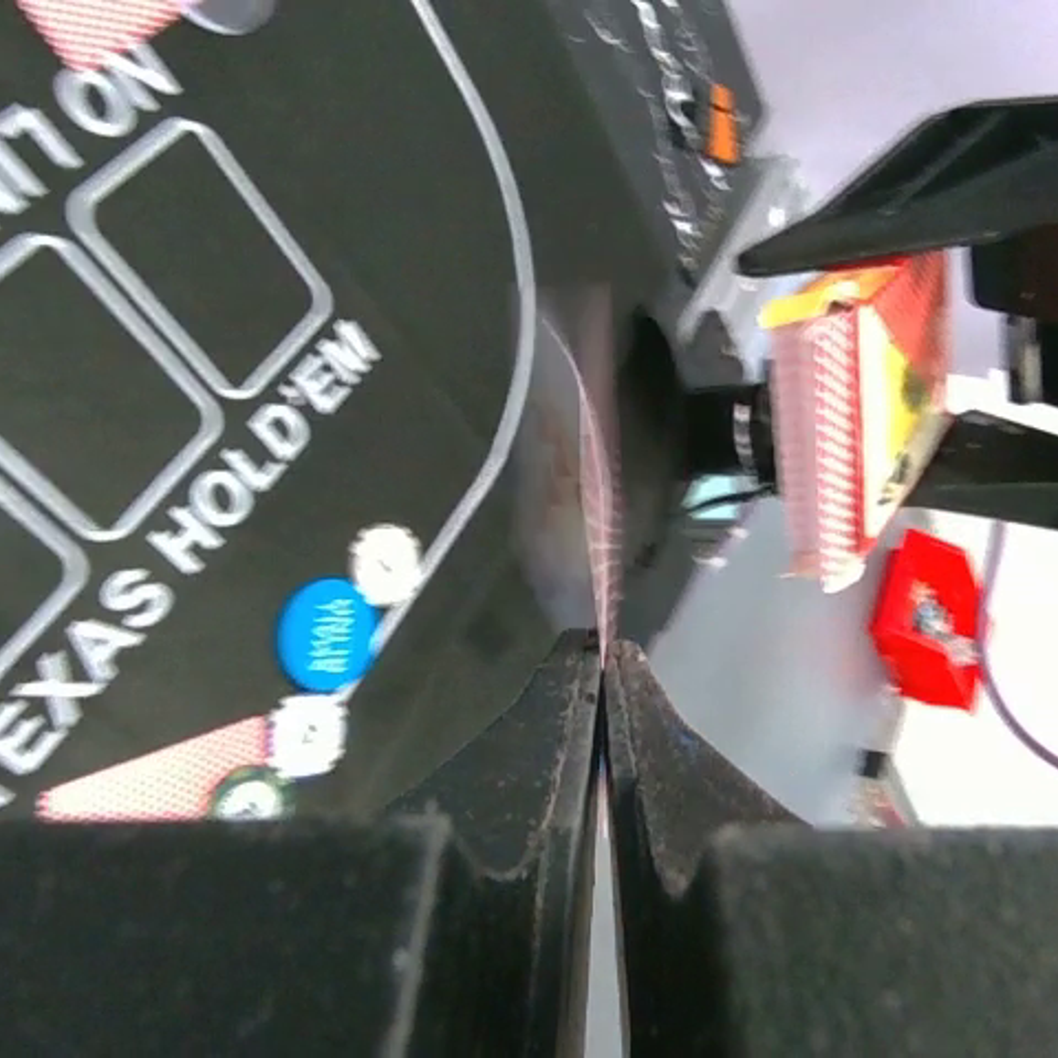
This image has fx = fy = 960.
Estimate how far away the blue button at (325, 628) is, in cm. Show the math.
Real size ≈ 4.9 cm
Edge pixels: (318, 690), (332, 581)
Size in pixels = √((332 − 318)² + (690 − 581)²) = 110 px
Depth = focal length × real size ÷ size in pixels = 960 × 4.9 ÷ 110 = 42.8 cm
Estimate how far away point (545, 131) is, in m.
0.548
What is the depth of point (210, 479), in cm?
38.2
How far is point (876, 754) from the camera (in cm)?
96.8
